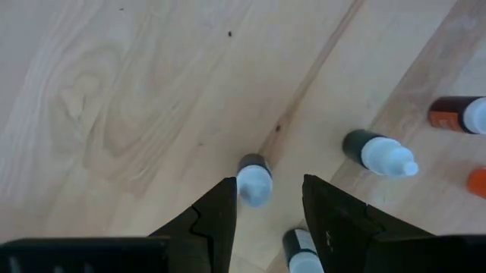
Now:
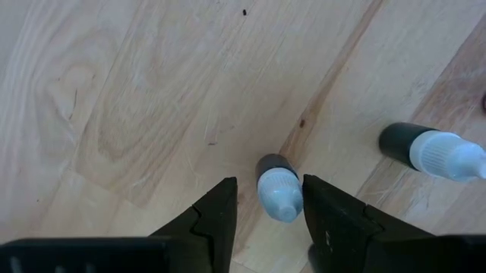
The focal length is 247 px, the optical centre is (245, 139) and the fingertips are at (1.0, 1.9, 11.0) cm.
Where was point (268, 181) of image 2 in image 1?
[245, 176]
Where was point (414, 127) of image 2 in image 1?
[369, 134]
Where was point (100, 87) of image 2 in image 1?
[106, 93]
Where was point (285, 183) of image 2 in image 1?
[259, 178]
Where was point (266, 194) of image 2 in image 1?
[243, 186]
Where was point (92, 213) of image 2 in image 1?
[95, 203]
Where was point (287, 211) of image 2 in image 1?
[256, 200]
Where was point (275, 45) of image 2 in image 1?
[256, 61]
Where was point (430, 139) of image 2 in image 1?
[375, 144]
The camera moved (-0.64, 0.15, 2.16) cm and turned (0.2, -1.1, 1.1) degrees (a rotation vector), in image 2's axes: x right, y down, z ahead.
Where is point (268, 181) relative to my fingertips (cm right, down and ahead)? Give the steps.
Match in image 1: (245, 176)
Lens distortion: small
Without the rotation = (245, 176) rotated by (-0.2, 1.1, -1.1) degrees = (250, 177)
Parallax in x = 250 - 268 = -18 px
Pixels from centre = 250 - 245 = 5 px
Depth = (focal length · move right - pixels from centre · move ahead) / parallax = (247 · (-0.64) - 5 · 2.16) / (-18) = (-158.08 - 10.8) / (-18) = -168.88 / (-18) = 9.4 cm
Right of the camera = (x - centre x) · depth / focal length = (268 - 245) · 9.4 / 247 = 0.9 cm
Down from the camera = (y - centre y) · depth / focal length = (181 - 139) · 9.4 / 247 = 1.6 cm
From the fingertips = (right, down, depth) - fingertips = (0.9, 1.6, 9.4) - (1.0, 1.9, 11.0) = (-0.1, -0.3, -1.6) cm
Would closing now pinch that exact spot? yes
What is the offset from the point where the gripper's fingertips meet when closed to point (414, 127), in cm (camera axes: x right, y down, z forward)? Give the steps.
Match in image 1: (369, 134)
Lens distortion: small
Without the rotation = (369, 134) rotated by (-0.2, 1.1, -1.1) degrees = (375, 132)
Parallax in x = 375 - 414 = -39 px
Pixels from centre = 375 - 245 = 130 px
Depth = (focal length · move right - pixels from centre · move ahead) / parallax = (247 · (-0.64) - 130 · 2.16) / (-39) = (-158.08 - 280.8) / (-39) = -438.88 / (-39) = 11.3 cm
Right of the camera ≈ 7.9 cm
Down from the camera ≈ -0.5 cm
From the fingertips = (right, down, depth) - fingertips = (7.9, -0.5, 11.3) - (1.0, 1.9, 11.0) = (6.9, -2.4, 0.3) cm
Would closing now pinch that exact spot? no
